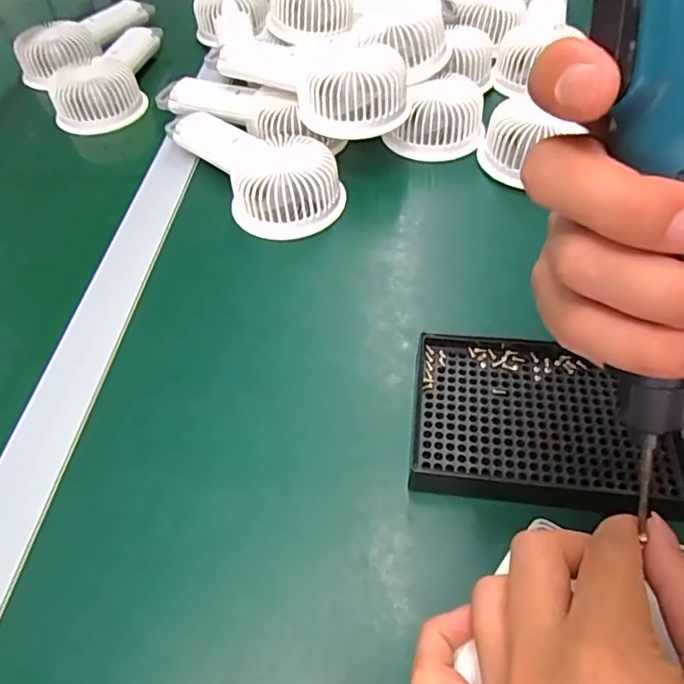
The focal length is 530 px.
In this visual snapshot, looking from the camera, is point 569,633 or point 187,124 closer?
point 569,633

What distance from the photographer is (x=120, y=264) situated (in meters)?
0.48

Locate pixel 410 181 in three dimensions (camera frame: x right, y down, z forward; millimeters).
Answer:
(58, -136, 446)

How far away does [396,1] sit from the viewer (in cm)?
51.9

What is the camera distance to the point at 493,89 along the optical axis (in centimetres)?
51.1

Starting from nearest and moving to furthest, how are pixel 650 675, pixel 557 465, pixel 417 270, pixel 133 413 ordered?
pixel 650 675
pixel 557 465
pixel 417 270
pixel 133 413

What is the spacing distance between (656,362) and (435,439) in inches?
5.75

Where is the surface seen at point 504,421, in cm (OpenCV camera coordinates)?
(8.8, 4.3, 28.7)

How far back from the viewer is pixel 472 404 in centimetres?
29.4

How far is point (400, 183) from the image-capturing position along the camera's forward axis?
0.45 metres

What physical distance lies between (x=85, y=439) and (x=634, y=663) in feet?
1.28

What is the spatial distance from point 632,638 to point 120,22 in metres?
0.73

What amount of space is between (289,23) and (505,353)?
384mm

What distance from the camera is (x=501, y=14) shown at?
515mm

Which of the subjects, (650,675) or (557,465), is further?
(557,465)

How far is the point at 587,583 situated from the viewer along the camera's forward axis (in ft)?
0.54

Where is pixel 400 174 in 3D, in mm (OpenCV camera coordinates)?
(50, -144, 451)

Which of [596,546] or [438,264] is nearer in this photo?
[596,546]

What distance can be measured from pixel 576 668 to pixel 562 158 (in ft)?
0.46

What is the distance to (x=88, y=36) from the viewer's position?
0.58 metres

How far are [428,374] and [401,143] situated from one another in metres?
0.24

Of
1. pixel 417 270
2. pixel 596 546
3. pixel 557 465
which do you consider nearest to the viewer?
pixel 596 546

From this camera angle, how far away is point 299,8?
487 mm
